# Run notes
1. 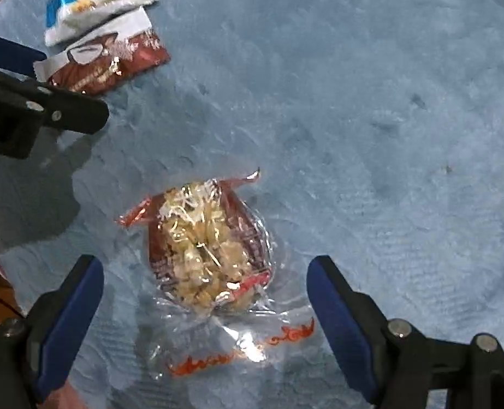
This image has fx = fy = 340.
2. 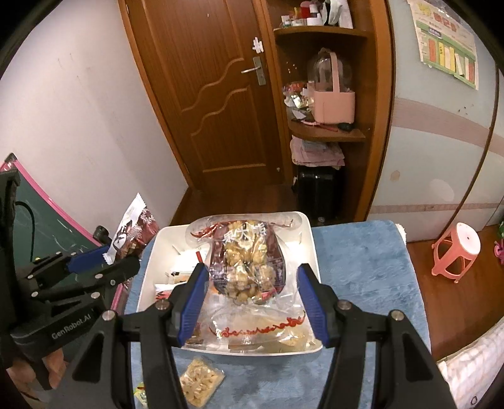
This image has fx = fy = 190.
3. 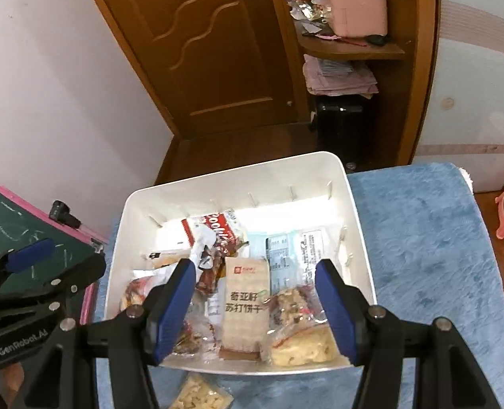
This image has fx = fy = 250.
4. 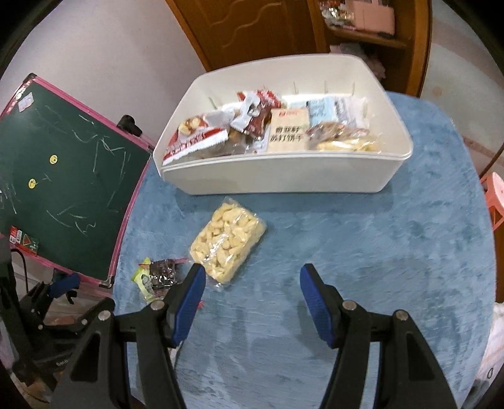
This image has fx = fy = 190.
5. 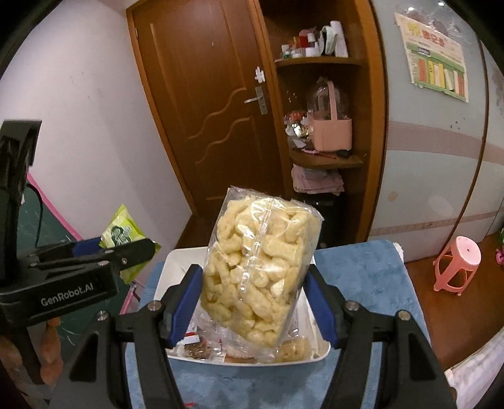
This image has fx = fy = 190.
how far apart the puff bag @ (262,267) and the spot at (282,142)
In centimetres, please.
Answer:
about 124.5 cm
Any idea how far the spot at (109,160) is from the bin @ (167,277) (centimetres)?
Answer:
about 85.8 cm
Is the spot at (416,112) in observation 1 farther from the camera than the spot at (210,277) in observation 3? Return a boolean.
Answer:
false
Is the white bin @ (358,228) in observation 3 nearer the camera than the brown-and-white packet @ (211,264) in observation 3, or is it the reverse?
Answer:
the white bin
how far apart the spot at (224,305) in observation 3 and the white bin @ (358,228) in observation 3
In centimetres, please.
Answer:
about 17.9 cm
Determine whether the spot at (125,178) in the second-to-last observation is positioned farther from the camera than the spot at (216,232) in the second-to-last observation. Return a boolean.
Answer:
true
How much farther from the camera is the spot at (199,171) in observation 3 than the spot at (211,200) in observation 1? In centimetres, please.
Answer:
129.7 cm
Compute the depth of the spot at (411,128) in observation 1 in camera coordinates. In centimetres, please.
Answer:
about 15.1 cm
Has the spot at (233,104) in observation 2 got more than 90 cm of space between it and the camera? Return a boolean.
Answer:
true
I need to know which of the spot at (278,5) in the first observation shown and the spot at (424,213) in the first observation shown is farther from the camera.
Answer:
the spot at (278,5) in the first observation shown
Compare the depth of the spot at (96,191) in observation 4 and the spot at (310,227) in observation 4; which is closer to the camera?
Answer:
the spot at (310,227) in observation 4
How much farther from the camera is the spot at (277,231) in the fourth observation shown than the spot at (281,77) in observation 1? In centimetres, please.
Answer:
6.7 cm
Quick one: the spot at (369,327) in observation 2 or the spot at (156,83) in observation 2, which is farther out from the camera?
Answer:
the spot at (156,83) in observation 2
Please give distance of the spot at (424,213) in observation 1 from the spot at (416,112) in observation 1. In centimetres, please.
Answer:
about 5.2 cm
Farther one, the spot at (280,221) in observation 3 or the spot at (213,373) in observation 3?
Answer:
the spot at (280,221) in observation 3
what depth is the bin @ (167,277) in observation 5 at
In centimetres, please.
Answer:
about 38.0 cm
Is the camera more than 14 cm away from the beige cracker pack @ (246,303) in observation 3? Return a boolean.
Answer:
true
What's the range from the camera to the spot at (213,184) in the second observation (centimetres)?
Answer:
about 163.9 cm
